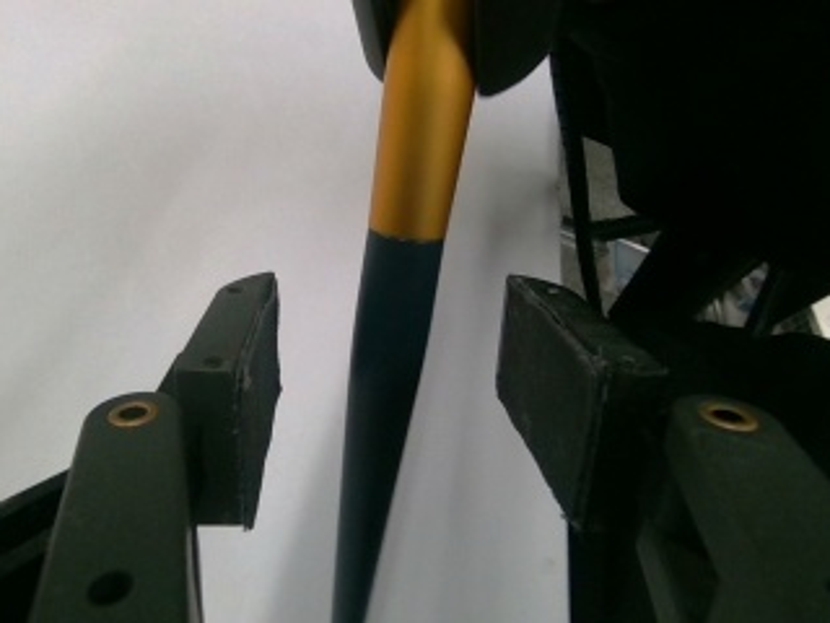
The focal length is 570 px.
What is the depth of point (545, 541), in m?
0.206
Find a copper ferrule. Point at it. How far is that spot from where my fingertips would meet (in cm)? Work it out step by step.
Where the fingertips would meet: pixel (382, 348), depth ≈ 11.4 cm
Copper ferrule: pixel (429, 71), depth ≈ 7.9 cm
Ahead = object depth − fingertip depth = 7.9 − 11.4 = -3.5 cm
Right of the fingertips ≈ 0.4 cm
Down from the fingertips ≈ -4.1 cm
Straight-line distance = √(ahead² + right² + down²) = √((-3.5)² + 0.4² + (-4.1)²) = 5.4 cm
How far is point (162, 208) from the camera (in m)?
0.248
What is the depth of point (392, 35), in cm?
8.2
